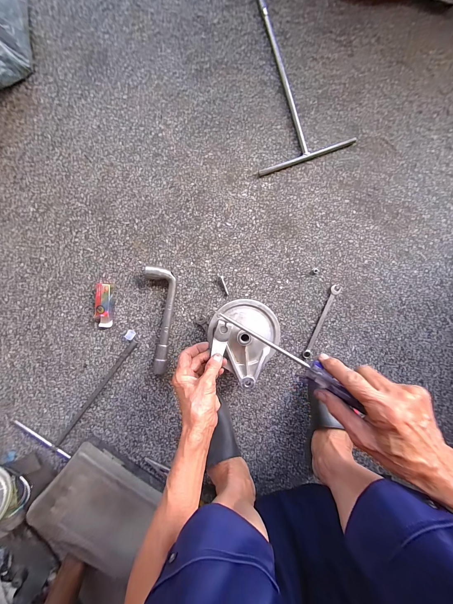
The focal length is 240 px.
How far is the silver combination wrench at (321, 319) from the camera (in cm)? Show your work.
Edge pixels: (338, 284), (303, 358)
Physical span across the view ≈ 16.4 cm
Apparent span = √((338 - 303)² + (358 - 284)²) = 82 px
Distance from the camera = focal length × physical span / apparent span = 240 × 16.4 / 82 = 48.0 cm
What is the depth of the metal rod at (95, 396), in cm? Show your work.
Edge pixels: (136, 340), (55, 446)
Physical span across the view ≈ 27.1 cm
Apparent span = √((136 - 55)² + (446 - 340)²) = 133 px
Distance from the camera = focal length × physical span / apparent span = 240 × 27.1 / 133 = 48.9 cm
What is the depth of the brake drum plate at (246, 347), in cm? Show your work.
Edge pixels: (244, 299), (244, 388)
Physical span across the view ≈ 15.8 cm
Apparent span = 388 - 299 = 89 px
Distance from the camera = focal length × physical span / apparent span = 240 × 15.8 / 89 = 42.6 cm
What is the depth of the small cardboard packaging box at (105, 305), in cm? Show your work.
Edge pixels: (105, 283), (102, 328)
Physical span across the view ≈ 8.8 cm
Apparent span = √((105 - 102)² + (328 - 283)²) = 45 px
Distance from the camera = focal length × physical span / apparent span = 240 × 8.8 / 45 = 46.9 cm
